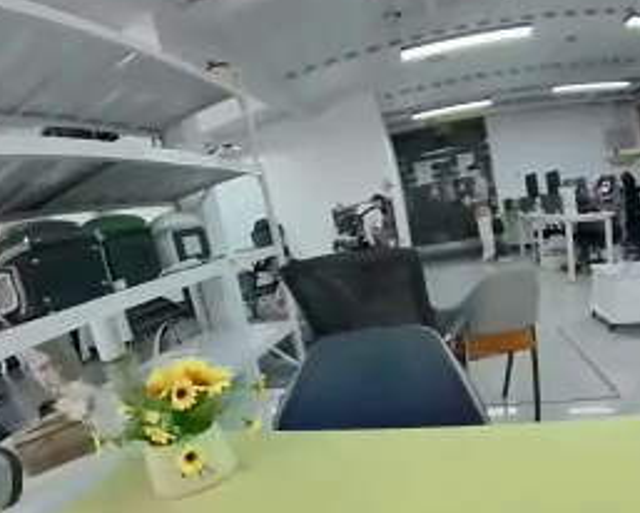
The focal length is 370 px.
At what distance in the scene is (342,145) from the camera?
18.639ft

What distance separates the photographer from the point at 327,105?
18.553 ft

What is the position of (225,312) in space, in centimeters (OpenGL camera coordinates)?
(-57.4, -33.0, -225.3)

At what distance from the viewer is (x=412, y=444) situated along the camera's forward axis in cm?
46.4

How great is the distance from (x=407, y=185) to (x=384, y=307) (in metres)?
5.011

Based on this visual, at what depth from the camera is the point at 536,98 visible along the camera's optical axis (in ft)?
17.239

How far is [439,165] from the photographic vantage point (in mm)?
5794

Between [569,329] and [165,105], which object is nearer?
[165,105]

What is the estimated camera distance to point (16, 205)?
1.130 metres

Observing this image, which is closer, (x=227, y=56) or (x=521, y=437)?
(x=521, y=437)

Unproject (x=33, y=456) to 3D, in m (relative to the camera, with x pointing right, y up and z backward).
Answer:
(-0.690, -0.455, -0.648)

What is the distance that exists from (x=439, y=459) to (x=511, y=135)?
595.2cm

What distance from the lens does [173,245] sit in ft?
4.699

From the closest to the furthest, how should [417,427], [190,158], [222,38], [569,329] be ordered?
[417,427] < [190,158] < [569,329] < [222,38]

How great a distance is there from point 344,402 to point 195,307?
5.733 ft

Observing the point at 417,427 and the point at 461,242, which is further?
the point at 461,242

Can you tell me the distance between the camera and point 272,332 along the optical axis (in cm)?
193.5

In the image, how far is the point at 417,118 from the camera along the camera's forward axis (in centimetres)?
579.1

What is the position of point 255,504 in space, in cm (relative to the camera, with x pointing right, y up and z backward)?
(-6.7, -28.9, -37.4)

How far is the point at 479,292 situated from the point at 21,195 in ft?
5.569

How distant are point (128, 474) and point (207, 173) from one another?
56.62 inches

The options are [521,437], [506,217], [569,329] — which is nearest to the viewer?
[521,437]

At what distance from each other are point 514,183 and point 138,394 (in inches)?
233.99
